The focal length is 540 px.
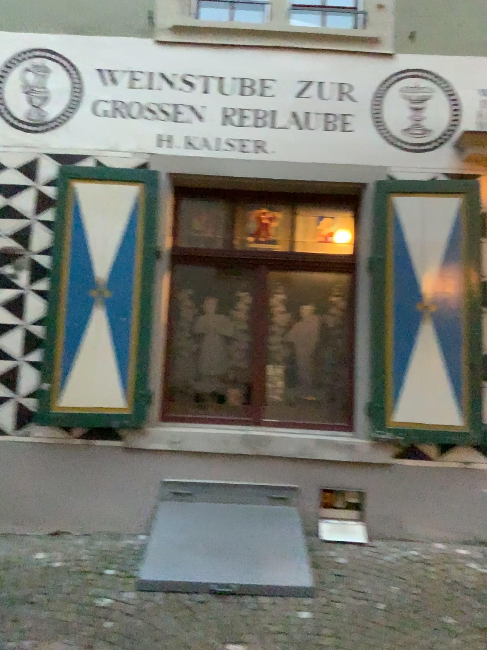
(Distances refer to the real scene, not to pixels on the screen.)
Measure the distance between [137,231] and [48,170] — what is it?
2.82 feet

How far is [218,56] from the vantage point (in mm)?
4273

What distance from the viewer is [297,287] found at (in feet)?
14.0

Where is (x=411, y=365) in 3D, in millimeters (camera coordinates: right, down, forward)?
(1189, 336, 3836)

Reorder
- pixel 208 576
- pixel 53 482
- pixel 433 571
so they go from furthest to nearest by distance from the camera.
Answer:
pixel 53 482 > pixel 433 571 > pixel 208 576

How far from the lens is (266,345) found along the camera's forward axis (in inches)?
165

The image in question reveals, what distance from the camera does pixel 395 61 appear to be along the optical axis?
4254 mm

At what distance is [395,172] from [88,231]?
7.72 feet

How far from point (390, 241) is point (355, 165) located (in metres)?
0.66

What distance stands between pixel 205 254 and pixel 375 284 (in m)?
1.32

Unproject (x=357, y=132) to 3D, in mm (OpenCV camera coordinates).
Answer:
(887, -1431, 4184)

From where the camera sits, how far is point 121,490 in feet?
12.6

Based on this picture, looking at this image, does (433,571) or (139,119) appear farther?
(139,119)

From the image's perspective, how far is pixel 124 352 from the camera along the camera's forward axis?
3.90m

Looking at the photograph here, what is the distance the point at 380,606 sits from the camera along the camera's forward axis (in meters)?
2.85

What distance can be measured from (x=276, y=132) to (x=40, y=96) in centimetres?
187

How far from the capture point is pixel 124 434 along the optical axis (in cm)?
387

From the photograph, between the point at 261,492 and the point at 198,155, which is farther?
the point at 198,155

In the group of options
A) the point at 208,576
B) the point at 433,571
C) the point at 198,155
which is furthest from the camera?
the point at 198,155

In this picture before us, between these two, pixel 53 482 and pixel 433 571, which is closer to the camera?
pixel 433 571

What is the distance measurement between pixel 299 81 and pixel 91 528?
12.0 feet

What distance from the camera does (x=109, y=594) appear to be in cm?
295

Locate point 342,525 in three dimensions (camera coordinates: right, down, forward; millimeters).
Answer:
(689, 1431, 3748)
